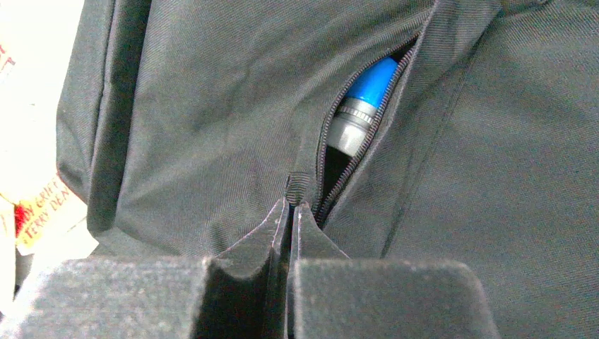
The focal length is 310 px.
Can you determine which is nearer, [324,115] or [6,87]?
[324,115]

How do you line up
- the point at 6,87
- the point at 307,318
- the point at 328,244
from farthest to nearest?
the point at 6,87, the point at 328,244, the point at 307,318

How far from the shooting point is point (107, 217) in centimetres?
22.6

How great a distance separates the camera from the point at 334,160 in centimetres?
18.9

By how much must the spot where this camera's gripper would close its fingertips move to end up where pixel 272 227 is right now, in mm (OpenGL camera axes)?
(-6, -2, 44)

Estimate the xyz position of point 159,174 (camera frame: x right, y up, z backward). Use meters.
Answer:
(-0.100, -0.004, -0.210)

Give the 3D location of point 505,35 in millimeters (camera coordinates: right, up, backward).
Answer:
(121, 80, -183)

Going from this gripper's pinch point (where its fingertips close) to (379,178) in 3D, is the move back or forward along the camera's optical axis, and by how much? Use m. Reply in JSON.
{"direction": "forward", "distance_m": 0.041}

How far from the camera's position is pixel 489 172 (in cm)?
18.8

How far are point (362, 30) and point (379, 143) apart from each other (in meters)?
0.07

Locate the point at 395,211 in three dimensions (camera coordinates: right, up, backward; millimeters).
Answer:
(58, -28, -194)

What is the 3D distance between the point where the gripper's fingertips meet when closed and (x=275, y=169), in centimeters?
4.9

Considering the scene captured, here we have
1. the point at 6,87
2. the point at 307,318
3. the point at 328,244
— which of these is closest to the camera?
the point at 307,318

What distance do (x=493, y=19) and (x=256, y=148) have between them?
163 mm

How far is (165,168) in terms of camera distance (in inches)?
8.21

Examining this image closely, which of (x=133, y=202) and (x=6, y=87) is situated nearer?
(x=133, y=202)

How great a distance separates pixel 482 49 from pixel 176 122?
199 millimetres

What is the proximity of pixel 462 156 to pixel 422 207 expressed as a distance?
0.135 feet

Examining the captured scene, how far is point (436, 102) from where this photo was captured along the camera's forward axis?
18.7 centimetres

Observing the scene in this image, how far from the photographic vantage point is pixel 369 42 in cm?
17.6

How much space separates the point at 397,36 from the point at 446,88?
0.05m

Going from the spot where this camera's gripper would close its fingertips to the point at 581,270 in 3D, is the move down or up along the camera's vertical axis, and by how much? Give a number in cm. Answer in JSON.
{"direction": "down", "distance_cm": 4.2}

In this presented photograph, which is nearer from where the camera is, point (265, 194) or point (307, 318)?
point (307, 318)

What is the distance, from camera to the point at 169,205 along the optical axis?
0.688 feet

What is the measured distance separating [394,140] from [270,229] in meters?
0.11

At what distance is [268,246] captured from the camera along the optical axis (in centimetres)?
8.8

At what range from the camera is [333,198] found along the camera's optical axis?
18.0 cm
